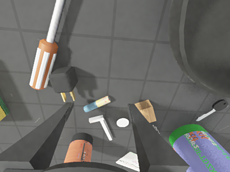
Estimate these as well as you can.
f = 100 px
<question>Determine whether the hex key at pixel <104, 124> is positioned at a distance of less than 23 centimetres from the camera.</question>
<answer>yes</answer>
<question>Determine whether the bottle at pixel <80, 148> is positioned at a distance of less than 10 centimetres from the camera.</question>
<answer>no</answer>
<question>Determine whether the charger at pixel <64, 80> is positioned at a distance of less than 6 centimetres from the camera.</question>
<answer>no</answer>
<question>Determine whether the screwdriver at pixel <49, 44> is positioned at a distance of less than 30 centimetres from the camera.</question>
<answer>yes</answer>
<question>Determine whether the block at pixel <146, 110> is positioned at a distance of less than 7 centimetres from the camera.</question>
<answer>no</answer>
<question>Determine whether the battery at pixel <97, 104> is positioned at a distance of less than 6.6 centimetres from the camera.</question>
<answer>no</answer>
